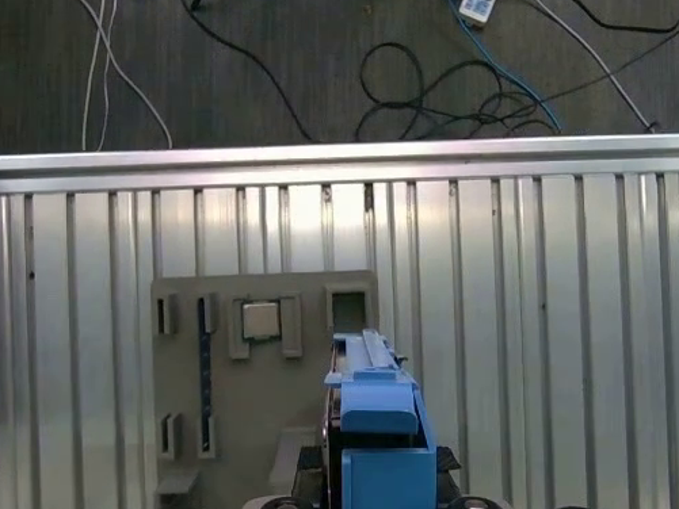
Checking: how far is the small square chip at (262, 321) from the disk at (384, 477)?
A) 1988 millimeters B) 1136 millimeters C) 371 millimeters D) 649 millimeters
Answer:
C) 371 millimeters
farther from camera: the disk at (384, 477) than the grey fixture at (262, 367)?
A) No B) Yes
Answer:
A) No
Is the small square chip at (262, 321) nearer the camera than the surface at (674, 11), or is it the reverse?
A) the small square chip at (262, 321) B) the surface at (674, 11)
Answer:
A) the small square chip at (262, 321)
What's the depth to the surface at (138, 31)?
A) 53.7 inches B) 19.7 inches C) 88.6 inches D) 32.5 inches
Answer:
A) 53.7 inches
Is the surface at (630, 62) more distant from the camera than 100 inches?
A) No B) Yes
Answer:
A) No
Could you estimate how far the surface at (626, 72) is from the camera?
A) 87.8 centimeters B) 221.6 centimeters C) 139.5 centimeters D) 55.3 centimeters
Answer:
C) 139.5 centimeters
